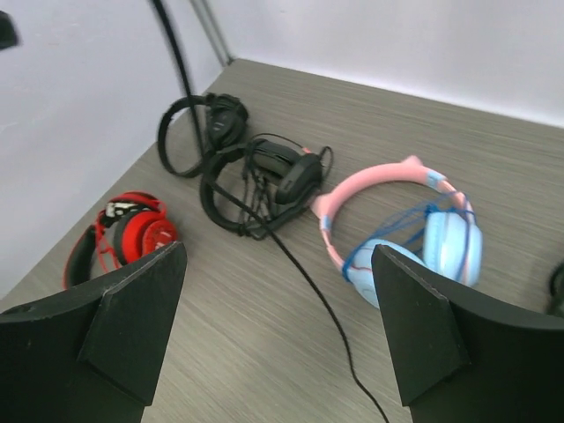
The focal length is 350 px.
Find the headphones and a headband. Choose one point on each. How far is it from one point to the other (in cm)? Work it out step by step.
Headphones: at (453, 233), depth: about 35.2 cm
Headband: at (408, 171), depth: about 46.8 cm
Gap in the image plane: about 7.8 cm
Depth gap = 46.8 - 35.2 = 11.6 cm
Distance = sqrt(gap in the image plane^2 + depth gap^2) = sqrt(7.8^2 + 11.6^2) = 14.0 cm
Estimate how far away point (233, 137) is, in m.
0.575
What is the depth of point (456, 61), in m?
0.496
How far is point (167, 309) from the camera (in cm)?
12.8
